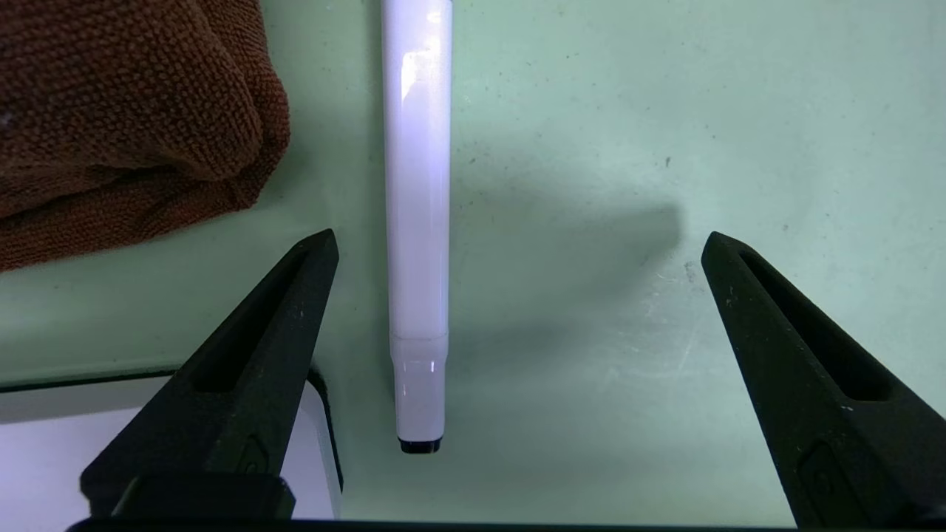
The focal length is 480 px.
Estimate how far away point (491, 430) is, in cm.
14.6
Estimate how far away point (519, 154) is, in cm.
12.5
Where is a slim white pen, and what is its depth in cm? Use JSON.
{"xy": [417, 222], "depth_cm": 11.6}
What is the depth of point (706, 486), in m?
0.156
